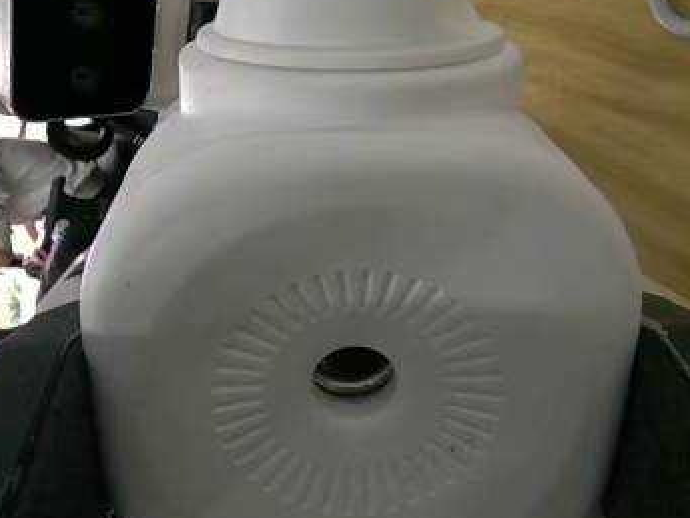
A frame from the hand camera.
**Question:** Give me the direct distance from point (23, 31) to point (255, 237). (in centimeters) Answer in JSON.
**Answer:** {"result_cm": 15}

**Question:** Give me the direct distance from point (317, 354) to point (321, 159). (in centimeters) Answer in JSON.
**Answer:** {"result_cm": 2}

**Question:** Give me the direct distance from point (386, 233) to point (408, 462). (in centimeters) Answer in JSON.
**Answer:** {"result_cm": 3}

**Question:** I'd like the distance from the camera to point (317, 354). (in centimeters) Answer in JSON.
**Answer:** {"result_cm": 8}

